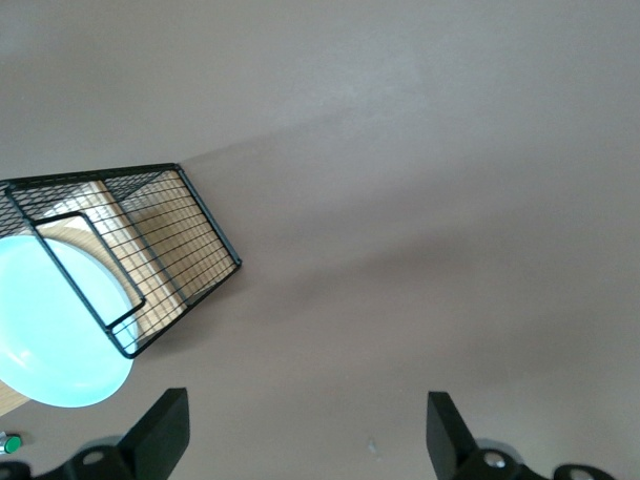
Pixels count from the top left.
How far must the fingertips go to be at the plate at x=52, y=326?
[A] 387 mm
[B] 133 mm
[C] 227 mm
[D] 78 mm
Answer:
[A]
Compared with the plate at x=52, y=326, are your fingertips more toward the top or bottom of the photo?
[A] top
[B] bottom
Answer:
[B]
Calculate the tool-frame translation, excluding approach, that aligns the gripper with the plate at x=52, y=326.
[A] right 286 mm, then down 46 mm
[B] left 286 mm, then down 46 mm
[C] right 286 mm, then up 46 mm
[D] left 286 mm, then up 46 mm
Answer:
[B]
